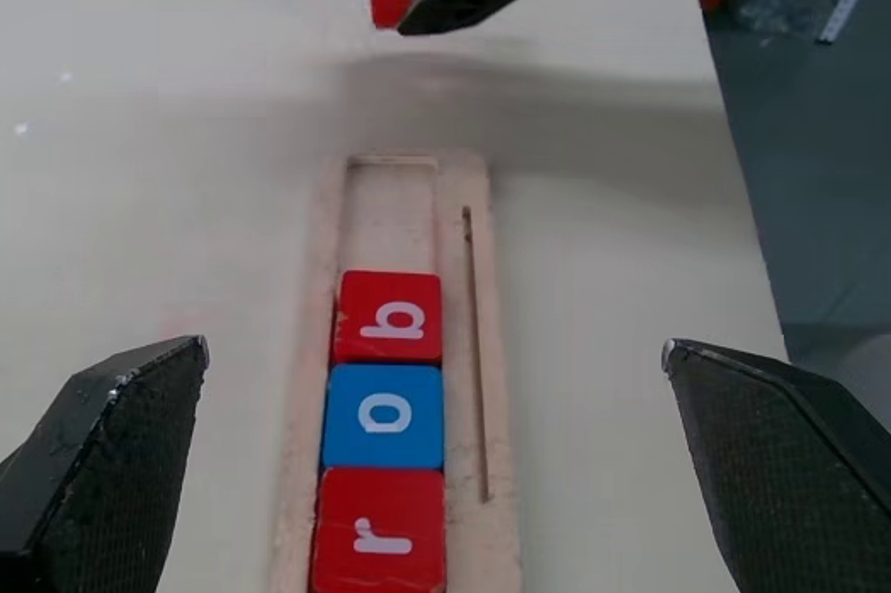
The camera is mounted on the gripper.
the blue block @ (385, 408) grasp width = 3 cm
